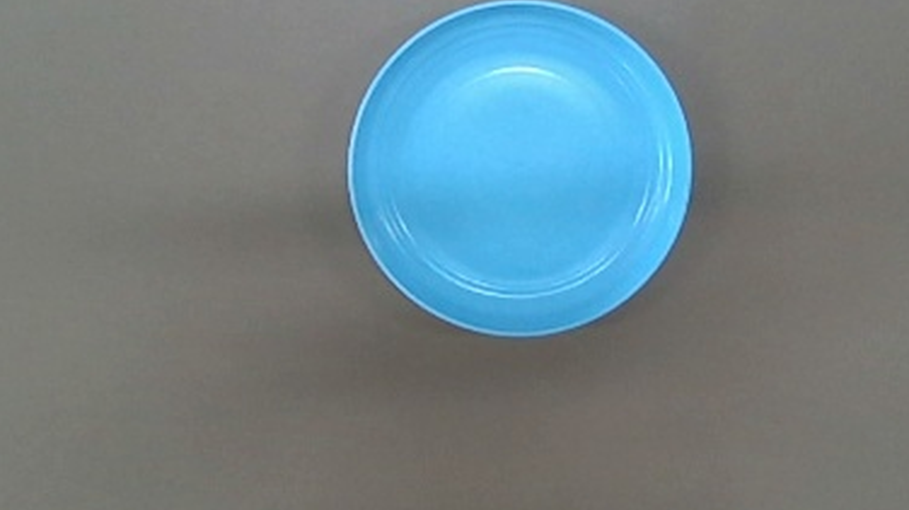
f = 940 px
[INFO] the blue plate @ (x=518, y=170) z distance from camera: 22 inches
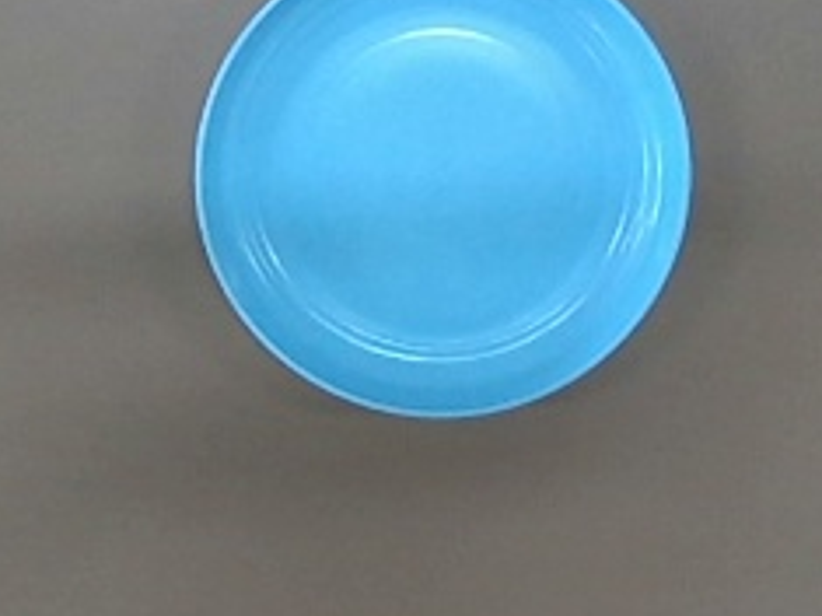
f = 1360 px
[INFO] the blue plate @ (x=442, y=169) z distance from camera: 22 inches
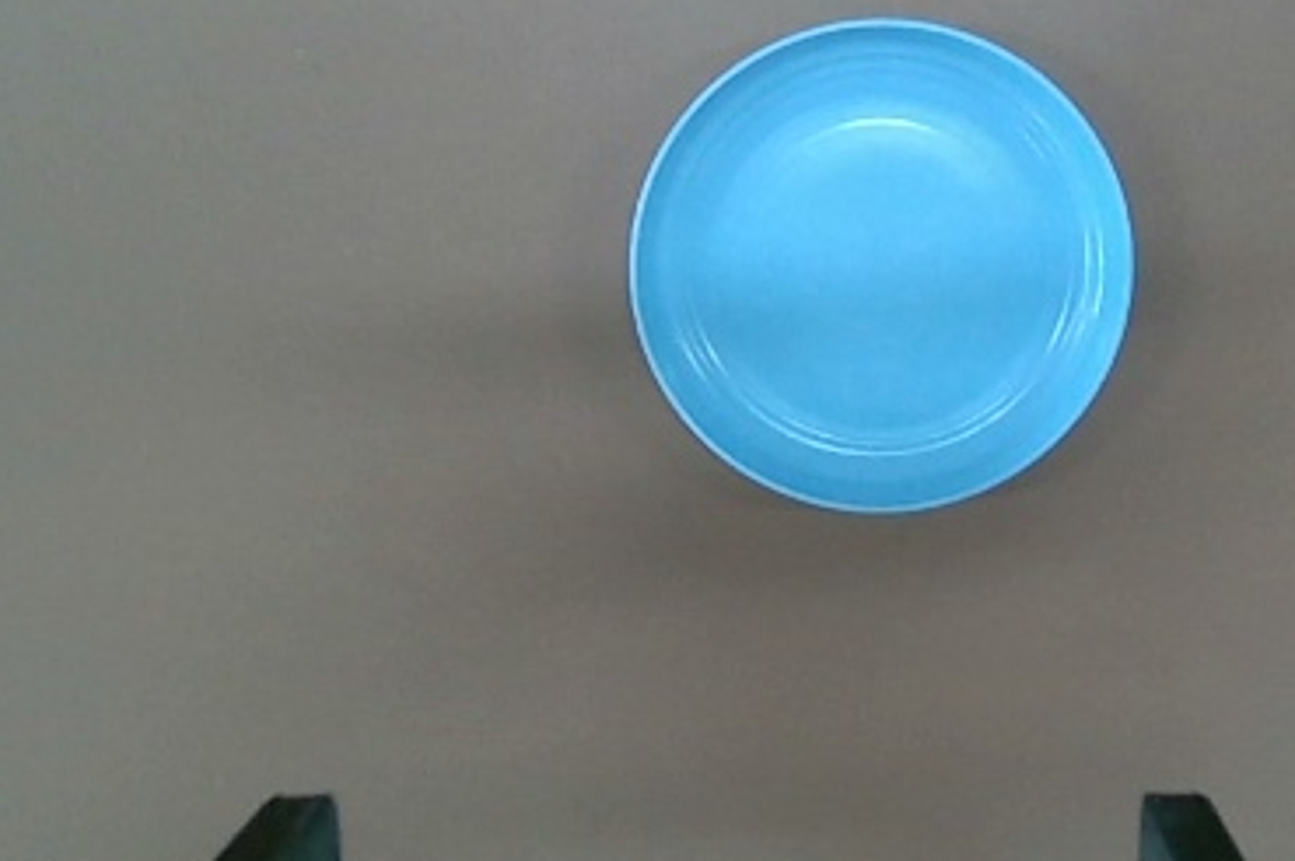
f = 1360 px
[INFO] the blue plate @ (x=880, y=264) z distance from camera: 22 inches
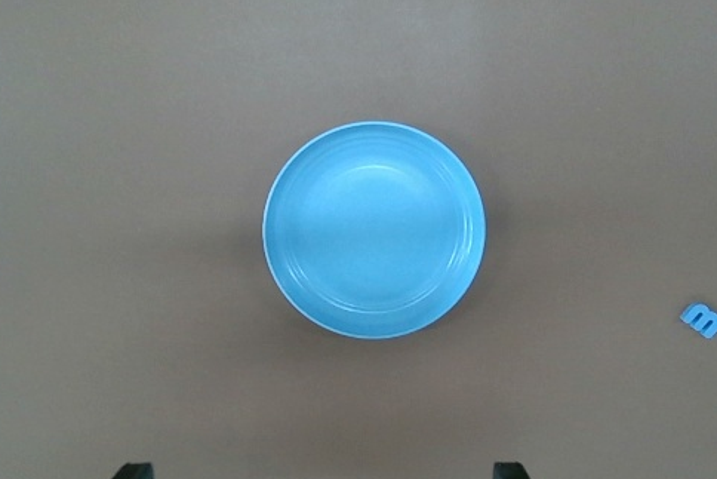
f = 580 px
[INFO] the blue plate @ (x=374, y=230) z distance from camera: 21 inches
